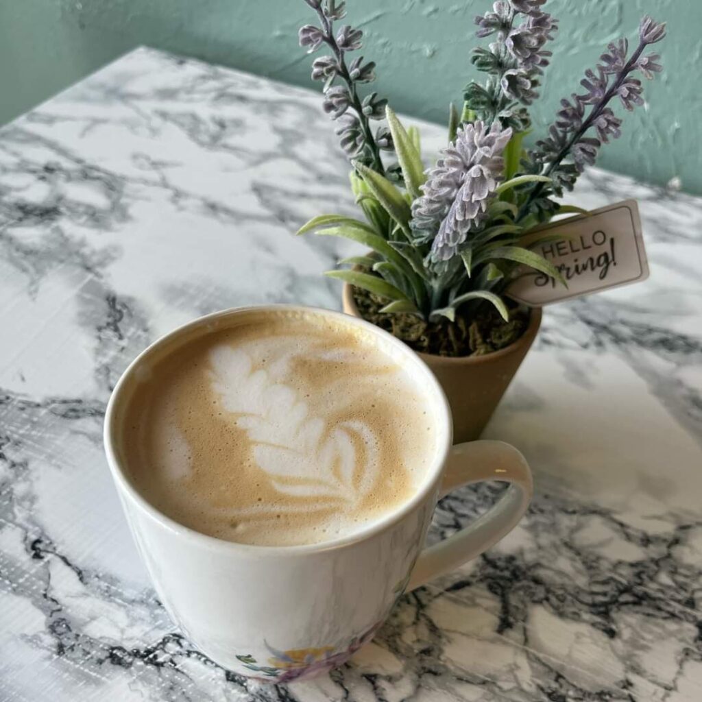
**Question:** Does the white ceramic mug at pixel 312,579 fit in 70 mm of space side to side?
**Answer:** No

**Question:** How wide is the rim of mug at pixel 296,548 from the gripper's point of view?
**Answer:** 98 mm

**Question:** Depth of the white ceramic mug at pixel 312,579 from the viewer?
**Answer:** 346 mm

**Question:** I'm about to grab the terracotta plant pot at pixel 472,376. How wide is it?
**Answer:** 63 mm

**Question:** I'm curious how wide the coffee crema at pixel 279,431 is.
**Answer:** 94 mm

